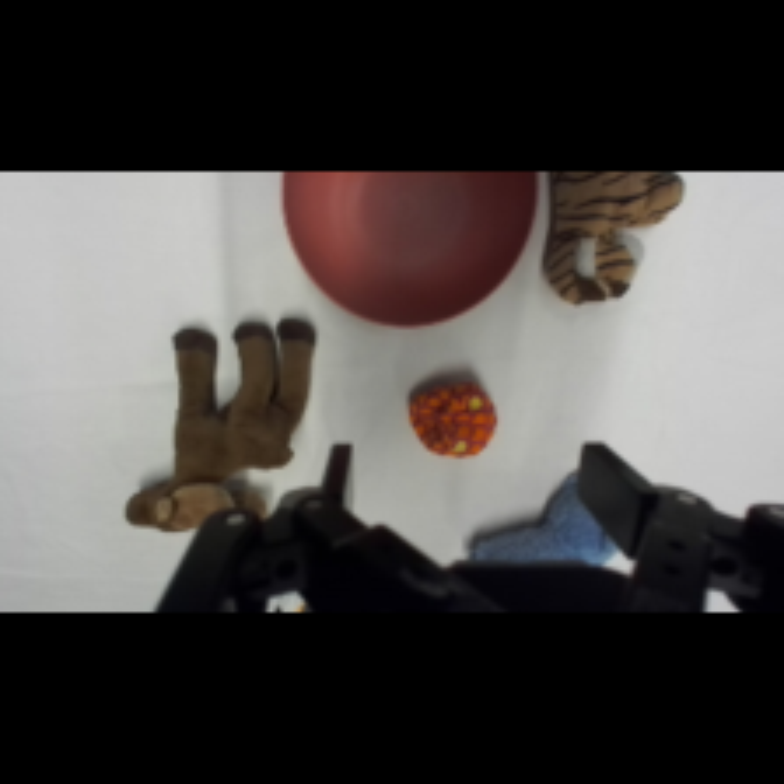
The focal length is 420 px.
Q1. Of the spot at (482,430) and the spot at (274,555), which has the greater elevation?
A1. spot at (274,555)

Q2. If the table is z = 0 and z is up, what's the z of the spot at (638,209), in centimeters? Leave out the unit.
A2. 6.4

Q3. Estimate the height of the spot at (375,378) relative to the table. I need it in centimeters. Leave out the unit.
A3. 0.0

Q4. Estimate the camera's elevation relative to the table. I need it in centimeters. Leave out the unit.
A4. 37.9

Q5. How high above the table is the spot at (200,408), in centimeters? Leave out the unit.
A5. 3.8

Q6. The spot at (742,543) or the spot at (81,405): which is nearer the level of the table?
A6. spot at (81,405)

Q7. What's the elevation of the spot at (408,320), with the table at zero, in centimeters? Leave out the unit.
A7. 5.4

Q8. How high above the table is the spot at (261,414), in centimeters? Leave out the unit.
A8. 6.0

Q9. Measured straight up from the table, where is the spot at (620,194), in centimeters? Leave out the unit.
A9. 6.2

